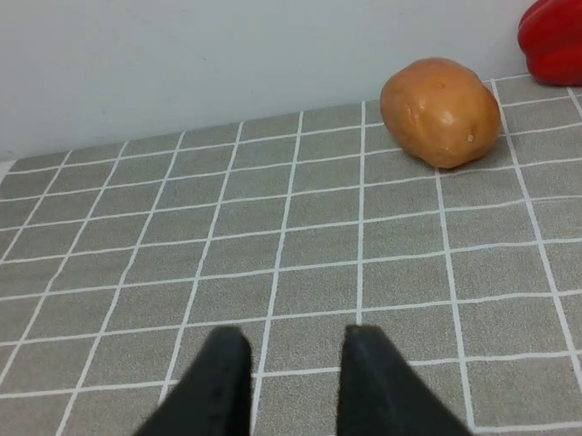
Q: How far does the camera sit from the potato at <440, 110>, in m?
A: Approximately 0.457 metres.
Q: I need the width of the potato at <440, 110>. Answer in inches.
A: My estimate is 2.5 inches.
